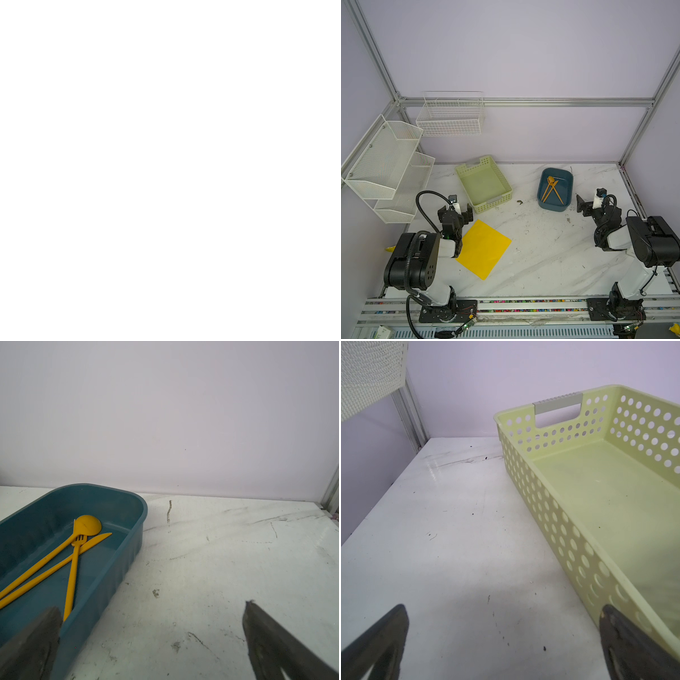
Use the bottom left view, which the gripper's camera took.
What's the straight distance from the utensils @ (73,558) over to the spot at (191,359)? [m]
0.348m.

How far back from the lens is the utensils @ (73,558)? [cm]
24.5cm.

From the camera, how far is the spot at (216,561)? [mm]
270mm.

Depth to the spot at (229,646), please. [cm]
18.9cm.

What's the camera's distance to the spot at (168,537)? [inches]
12.0in.

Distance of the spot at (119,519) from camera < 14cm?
No.

